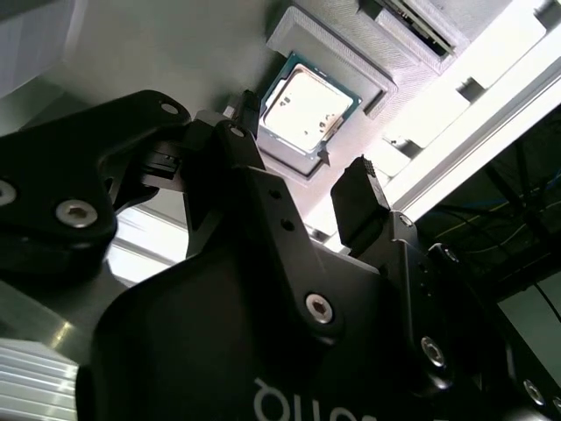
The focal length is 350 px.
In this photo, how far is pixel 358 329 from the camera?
0.260ft

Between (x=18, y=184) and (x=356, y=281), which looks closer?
(x=18, y=184)

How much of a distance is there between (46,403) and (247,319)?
1.611 feet

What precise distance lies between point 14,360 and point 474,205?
1370mm

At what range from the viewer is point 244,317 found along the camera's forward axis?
0.068 m

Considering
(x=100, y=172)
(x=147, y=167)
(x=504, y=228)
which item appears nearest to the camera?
(x=100, y=172)

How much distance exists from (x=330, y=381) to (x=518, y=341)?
70 millimetres

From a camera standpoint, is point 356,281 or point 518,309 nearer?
point 356,281

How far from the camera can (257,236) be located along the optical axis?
0.082 metres

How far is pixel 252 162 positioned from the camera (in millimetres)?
104

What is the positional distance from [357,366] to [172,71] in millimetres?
141

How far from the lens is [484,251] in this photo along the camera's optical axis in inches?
56.96

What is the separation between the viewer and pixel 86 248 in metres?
0.061

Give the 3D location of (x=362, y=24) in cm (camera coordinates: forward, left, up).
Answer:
(14.2, -3.4, 7.6)

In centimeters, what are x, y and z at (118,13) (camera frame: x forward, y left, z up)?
(14.0, 6.5, 8.0)

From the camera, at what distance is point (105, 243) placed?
0.209ft

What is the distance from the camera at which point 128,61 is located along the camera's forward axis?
0.152 m

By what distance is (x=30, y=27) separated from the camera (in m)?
0.111

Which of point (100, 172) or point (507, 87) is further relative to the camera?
point (507, 87)

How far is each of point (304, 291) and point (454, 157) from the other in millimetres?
161

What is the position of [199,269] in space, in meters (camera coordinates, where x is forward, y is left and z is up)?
(0.072, 0.016, -0.012)

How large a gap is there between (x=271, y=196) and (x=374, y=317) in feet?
0.131

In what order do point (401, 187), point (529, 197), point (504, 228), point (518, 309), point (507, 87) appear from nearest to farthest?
point (507, 87) < point (401, 187) < point (529, 197) < point (518, 309) < point (504, 228)
